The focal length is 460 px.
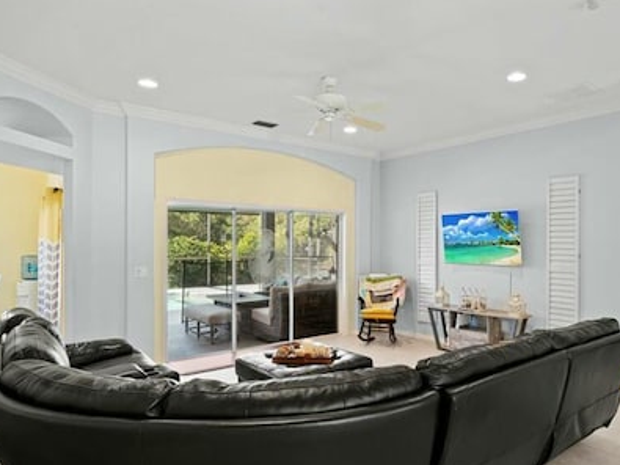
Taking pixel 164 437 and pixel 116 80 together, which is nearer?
pixel 164 437

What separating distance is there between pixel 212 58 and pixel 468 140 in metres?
3.76

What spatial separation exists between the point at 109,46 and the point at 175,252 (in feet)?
8.64

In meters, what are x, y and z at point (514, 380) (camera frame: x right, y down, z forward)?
(1.01, 0.73, 2.11)

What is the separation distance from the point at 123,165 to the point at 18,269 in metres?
2.82

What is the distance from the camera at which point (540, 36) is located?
3.13m

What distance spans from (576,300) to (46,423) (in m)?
5.04

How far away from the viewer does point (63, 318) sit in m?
5.41

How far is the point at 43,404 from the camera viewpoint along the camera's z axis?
1873 mm

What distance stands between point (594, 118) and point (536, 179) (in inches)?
37.2

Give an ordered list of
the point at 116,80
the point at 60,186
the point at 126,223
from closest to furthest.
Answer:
1. the point at 116,80
2. the point at 126,223
3. the point at 60,186

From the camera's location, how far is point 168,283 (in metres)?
5.76

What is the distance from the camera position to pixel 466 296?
20.0 feet

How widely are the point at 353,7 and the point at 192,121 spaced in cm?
330

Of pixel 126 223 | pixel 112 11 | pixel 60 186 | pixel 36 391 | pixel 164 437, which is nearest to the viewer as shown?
pixel 164 437

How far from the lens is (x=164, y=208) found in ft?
18.6

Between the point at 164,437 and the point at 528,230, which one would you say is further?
the point at 528,230

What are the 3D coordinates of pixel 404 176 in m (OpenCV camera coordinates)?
(1.54, -0.89, 7.21)

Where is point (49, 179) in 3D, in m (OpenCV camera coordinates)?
(-3.53, -0.72, 7.03)

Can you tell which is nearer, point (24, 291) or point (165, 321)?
point (165, 321)

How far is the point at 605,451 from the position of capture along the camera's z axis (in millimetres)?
2880

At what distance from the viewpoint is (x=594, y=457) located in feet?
9.20

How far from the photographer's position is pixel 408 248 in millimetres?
7092
